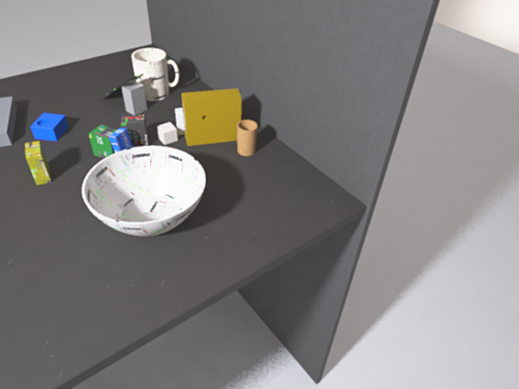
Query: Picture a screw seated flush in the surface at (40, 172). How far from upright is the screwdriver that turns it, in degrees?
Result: ~90°.
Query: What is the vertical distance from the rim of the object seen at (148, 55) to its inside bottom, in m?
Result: ~0.12m.
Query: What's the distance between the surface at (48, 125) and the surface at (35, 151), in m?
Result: ~0.18m.
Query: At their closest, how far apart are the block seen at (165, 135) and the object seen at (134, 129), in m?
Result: ~0.03m.
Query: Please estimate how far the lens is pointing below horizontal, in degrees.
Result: ~42°.
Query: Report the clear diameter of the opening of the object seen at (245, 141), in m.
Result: ~0.05m.
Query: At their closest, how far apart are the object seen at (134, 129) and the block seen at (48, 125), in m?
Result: ~0.18m.
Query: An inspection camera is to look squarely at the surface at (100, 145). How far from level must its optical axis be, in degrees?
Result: ~0°.
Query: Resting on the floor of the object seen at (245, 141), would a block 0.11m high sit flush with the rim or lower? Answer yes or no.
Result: No.
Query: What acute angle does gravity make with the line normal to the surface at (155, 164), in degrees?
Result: ~61°.
